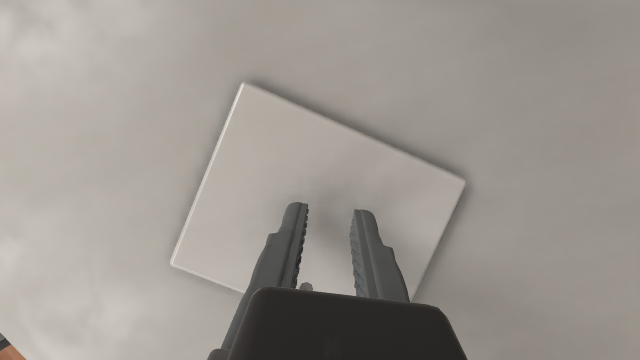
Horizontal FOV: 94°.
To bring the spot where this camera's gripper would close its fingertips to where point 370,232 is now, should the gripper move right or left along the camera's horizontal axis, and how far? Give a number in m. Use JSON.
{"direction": "right", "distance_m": 0.018}

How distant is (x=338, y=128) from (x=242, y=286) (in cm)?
11.2

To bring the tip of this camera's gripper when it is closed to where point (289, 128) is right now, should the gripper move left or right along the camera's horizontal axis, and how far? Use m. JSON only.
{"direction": "left", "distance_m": 0.023}

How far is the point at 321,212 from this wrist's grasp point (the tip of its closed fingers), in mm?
16

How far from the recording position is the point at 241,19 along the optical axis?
17.9cm

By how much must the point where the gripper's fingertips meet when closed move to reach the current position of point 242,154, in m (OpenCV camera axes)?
(-0.051, -0.037, 0.010)

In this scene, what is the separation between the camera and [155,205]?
187 millimetres

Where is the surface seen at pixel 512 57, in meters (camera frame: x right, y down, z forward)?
(0.121, -0.077, 0.190)

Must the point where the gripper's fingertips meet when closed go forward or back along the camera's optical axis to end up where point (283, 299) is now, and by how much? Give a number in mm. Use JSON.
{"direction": "back", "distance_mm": 122}

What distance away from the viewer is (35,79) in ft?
0.578

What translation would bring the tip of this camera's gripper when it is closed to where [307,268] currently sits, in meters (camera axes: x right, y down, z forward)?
(-0.013, 0.032, 0.019)

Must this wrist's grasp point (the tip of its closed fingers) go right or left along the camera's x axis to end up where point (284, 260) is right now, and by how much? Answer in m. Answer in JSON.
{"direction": "left", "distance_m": 0.018}

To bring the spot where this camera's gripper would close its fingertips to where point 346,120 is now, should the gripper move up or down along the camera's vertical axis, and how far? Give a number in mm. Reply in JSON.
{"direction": "up", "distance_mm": 59}

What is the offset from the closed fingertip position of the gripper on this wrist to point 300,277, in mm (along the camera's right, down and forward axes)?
(-17, 38, 19)

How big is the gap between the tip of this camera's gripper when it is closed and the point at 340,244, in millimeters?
26

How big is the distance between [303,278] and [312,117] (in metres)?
0.098

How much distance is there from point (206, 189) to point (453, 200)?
0.492ft

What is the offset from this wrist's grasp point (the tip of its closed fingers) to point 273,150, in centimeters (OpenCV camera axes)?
(-3.3, -3.9, 1.0)

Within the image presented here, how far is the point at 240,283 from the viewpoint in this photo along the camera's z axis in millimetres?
184

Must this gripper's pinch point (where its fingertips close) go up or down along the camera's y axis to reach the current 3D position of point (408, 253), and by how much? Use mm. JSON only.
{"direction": "down", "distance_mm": 24}
